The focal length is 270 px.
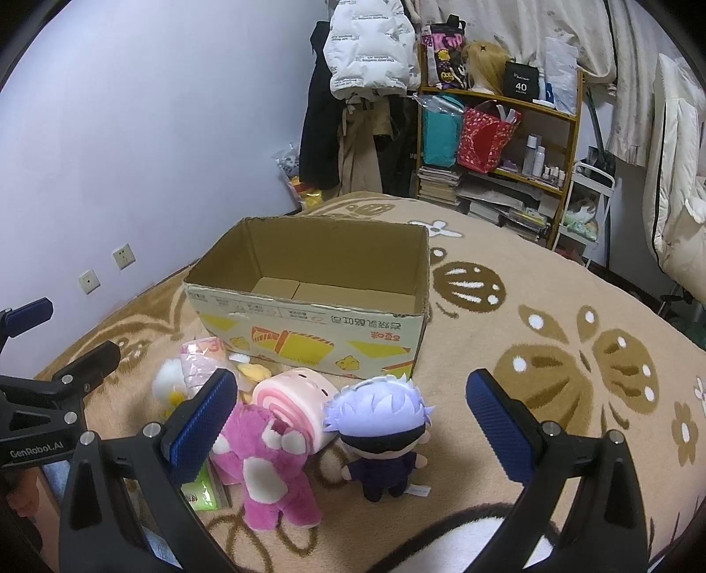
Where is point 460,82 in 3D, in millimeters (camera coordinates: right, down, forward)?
(465, -898, 835)

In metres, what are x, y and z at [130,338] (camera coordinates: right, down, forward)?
(-0.374, 0.077, 0.343)

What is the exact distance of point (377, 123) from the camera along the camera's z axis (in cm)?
107.3

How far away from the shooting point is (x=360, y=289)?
38.3 centimetres

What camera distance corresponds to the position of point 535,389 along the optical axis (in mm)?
249

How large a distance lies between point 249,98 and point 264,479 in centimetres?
137.3

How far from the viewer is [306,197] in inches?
50.82

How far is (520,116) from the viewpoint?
2.365 feet

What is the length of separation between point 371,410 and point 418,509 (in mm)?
114

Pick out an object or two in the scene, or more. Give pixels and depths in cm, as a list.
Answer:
- magenta bear (269, 467): 16.8 cm
- blanket (573, 353): 27.4 cm
- pink roll-cake plush (296, 401): 20.4 cm

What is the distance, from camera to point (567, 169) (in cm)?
75.6

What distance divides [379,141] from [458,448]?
126.3 centimetres

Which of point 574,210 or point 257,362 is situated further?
point 574,210

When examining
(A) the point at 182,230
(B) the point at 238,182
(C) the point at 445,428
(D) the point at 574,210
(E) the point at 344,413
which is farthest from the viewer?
(B) the point at 238,182

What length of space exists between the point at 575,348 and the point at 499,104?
984 millimetres

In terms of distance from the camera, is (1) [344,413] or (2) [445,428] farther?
(2) [445,428]

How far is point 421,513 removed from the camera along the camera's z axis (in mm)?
173

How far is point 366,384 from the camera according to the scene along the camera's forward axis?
0.196 meters
